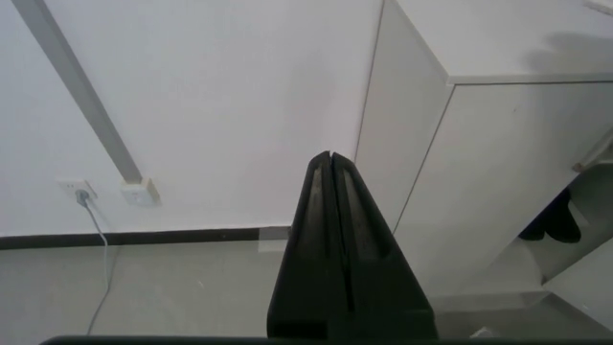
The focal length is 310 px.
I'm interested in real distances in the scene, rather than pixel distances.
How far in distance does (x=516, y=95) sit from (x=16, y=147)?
0.84 meters

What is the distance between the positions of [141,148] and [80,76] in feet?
0.56

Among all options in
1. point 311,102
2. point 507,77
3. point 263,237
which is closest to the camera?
point 507,77

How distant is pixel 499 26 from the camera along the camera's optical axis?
1.115 feet

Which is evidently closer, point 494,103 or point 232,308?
point 494,103

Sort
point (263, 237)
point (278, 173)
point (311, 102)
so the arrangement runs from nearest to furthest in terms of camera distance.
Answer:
point (311, 102) → point (278, 173) → point (263, 237)

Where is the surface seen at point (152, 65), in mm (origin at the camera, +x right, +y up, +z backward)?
(-256, 186, -519)

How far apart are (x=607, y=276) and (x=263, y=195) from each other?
73.3 centimetres

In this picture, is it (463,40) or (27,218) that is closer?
(463,40)

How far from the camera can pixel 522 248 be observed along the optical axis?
2.560 ft

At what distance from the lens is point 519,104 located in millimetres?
312

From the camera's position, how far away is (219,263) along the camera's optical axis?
85.7 centimetres

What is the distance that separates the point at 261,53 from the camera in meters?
0.52

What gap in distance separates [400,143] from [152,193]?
57.3cm

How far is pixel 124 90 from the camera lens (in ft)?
1.80

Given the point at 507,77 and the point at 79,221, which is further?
the point at 79,221

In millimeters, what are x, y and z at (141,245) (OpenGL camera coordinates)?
(-465, -194, -877)

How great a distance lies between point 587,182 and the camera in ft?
1.99

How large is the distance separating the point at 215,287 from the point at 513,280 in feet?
2.43

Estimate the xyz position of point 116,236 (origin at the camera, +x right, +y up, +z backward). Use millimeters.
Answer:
(-517, -162, -847)

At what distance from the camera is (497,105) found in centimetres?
31.0

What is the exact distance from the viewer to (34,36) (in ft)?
1.51

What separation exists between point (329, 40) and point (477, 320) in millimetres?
774
